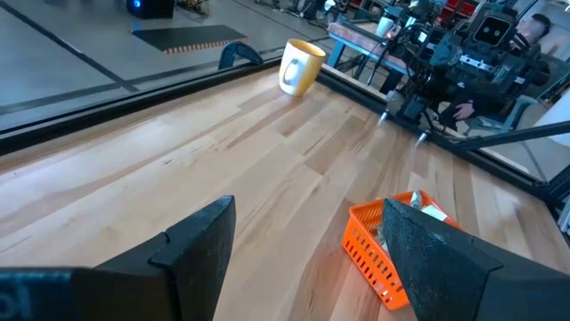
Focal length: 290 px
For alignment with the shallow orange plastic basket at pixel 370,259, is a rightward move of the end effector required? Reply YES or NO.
YES.
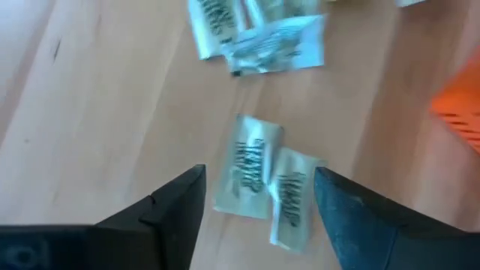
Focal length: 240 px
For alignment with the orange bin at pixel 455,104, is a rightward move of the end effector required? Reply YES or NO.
YES.
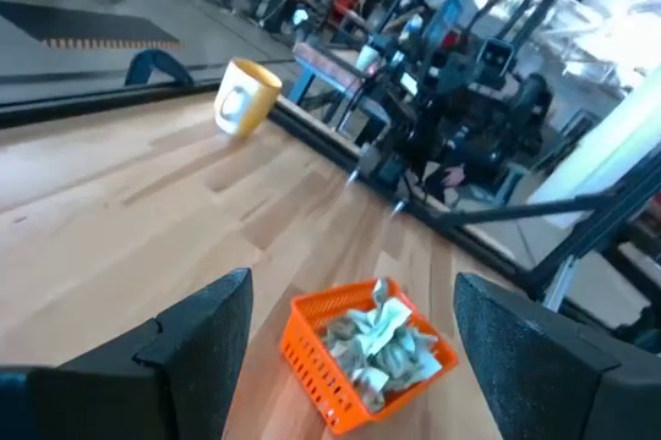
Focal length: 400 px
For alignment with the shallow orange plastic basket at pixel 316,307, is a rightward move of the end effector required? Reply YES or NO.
NO.
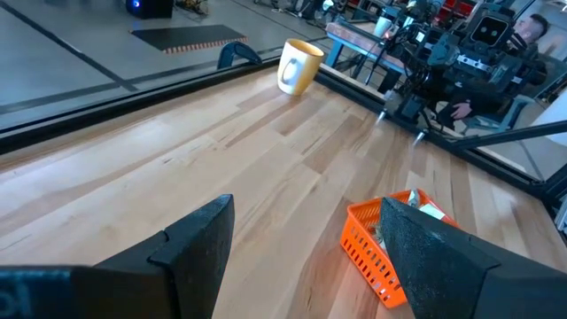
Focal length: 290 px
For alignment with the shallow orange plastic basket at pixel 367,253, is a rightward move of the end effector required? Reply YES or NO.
YES.
